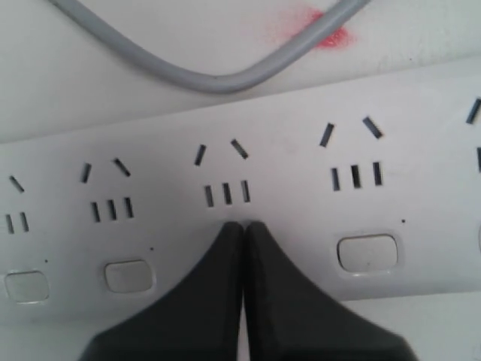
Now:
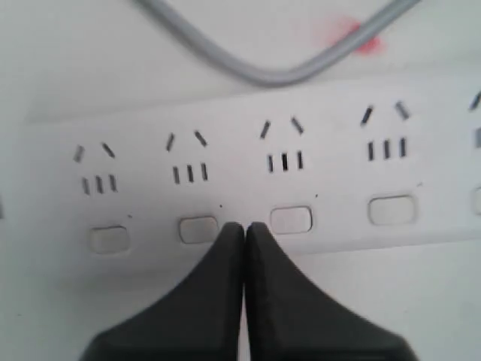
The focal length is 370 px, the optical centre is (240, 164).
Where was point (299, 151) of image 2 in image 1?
[244, 180]
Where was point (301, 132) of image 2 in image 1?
[244, 157]
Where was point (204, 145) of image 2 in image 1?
[127, 175]
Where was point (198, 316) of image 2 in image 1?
on the gripper
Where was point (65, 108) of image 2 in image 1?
out of view
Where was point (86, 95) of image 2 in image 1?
out of view
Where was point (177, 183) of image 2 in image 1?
[98, 221]
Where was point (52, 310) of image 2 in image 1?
out of view
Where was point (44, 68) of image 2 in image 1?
out of view
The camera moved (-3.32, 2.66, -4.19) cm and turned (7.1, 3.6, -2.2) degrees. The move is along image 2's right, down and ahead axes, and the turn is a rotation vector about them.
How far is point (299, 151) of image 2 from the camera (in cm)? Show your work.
Same point in image 1: (244, 180)
Lens distortion: small
Without the rotation = (244, 180) rotated by (-7.1, -3.6, 2.2) degrees = (219, 226)
Parallax in x = 219 − 299 = -80 px
Pixels from centre = 219 − 240 = -21 px
Depth = (focal length × move right − pixels from centre × move ahead) / parallax = (370 × (-3.32) − (-21) × (-4.19)) / (-80) = (-1228.4 − 87.99) / (-80) = -1316.39 / (-80) = 16.5 cm
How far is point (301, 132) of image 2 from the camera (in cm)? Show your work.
Same point in image 1: (244, 157)
Lens distortion: small
Without the rotation = (244, 157) rotated by (-7.1, -3.6, 2.2) degrees = (220, 203)
Parallax in x = 220 − 301 = -81 px
Pixels from centre = 220 − 240 = -20 px
Depth = (focal length × move right − pixels from centre × move ahead) / parallax = (370 × (-3.32) − (-20) × (-4.19)) / (-81) = (-1228.4 − 83.8) / (-81) = -1312.2 / (-81) = 16.2 cm
